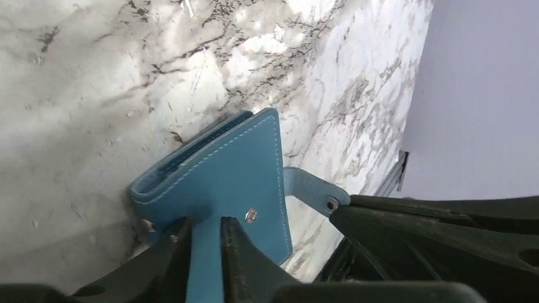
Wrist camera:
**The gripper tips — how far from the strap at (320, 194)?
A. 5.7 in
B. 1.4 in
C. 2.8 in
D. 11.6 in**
C

